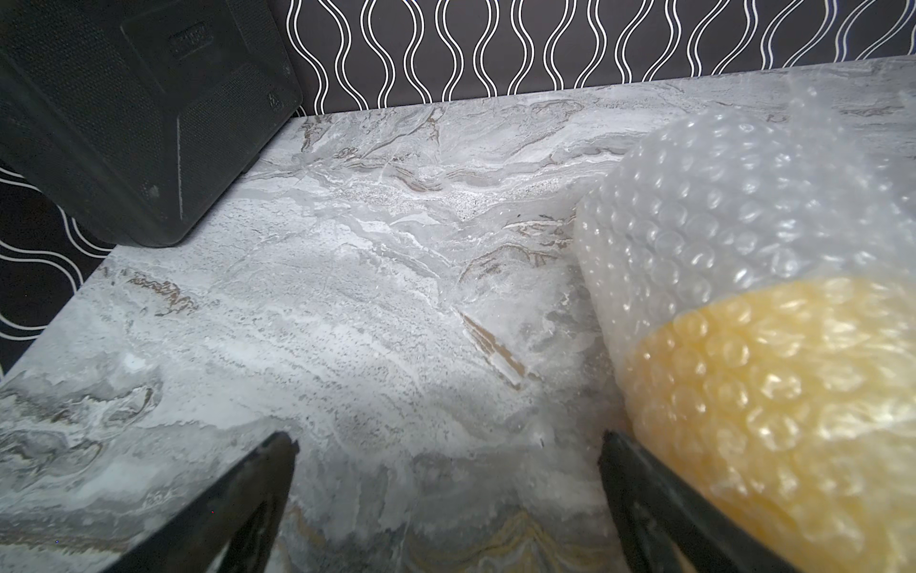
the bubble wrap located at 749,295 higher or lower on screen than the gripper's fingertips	higher
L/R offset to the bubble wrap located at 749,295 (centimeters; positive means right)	8
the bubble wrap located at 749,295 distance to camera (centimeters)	9
